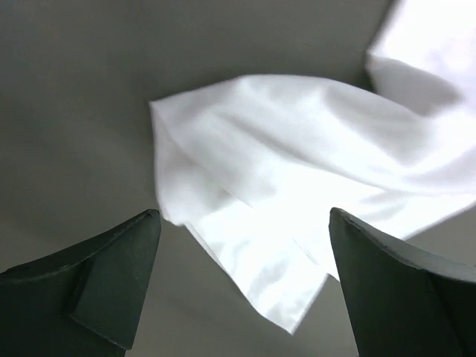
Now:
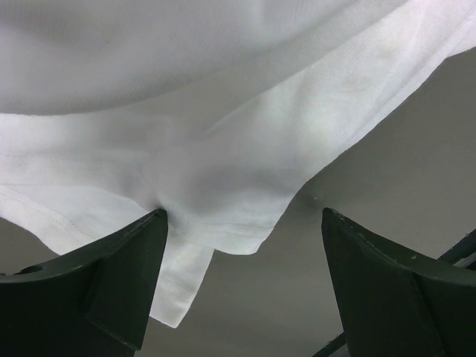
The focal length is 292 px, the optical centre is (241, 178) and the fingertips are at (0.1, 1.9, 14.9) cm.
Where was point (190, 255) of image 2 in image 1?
[302, 281]
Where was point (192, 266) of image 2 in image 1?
[305, 290]
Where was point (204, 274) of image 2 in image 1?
[311, 296]
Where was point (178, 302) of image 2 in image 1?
[291, 314]
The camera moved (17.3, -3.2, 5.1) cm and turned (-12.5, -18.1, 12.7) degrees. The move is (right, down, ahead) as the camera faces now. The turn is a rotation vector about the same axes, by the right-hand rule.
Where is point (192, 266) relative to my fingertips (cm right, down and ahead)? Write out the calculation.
In image 1: (305, 290)
Lens distortion: small
With the camera's turn undone = (305, 290) rotated by (12.5, 18.1, -12.7) degrees = (425, 203)
Parallax in x = 425 - 192 = 233 px
Pixels from centre = 425 - 241 = 184 px
Depth = (focal length · move right - pixels from centre · move ahead) / parallax = (292 · 17.3 - 184 · 5.1) / 233 = (5051.6 - 938.4) / 233 = 4113.2 / 233 = 17.7 cm
Right of the camera = (x - centre x) · depth / focal length = (192 - 241) · 17.7 / 292 = -3.0 cm
Down from the camera = (y - centre y) · depth / focal length = (266 - 178) · 17.7 / 292 = 5.3 cm
From the fingertips = (right, down, depth) - fingertips = (-3.0, 5.3, 17.7) - (0.1, 1.9, 14.9) = (-3.1, 3.4, 2.8) cm
Between the fingers? no
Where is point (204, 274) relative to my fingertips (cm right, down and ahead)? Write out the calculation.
In image 1: (311, 296)
Lens distortion: small
With the camera's turn undone = (311, 296) rotated by (12.5, 18.1, -12.7) degrees = (433, 208)
Parallax in x = 433 - 204 = 229 px
Pixels from centre = 433 - 241 = 192 px
Depth = (focal length · move right - pixels from centre · move ahead) / parallax = (292 · 17.3 - 192 · 5.1) / 229 = (5051.6 - 979.2) / 229 = 4072.4 / 229 = 17.8 cm
Right of the camera = (x - centre x) · depth / focal length = (204 - 241) · 17.8 / 292 = -2.3 cm
Down from the camera = (y - centre y) · depth / focal length = (274 - 178) · 17.8 / 292 = 5.9 cm
From the fingertips = (right, down, depth) - fingertips = (-2.3, 5.9, 17.8) - (0.1, 1.9, 14.9) = (-2.4, 4.0, 2.9) cm
Between the fingers? no
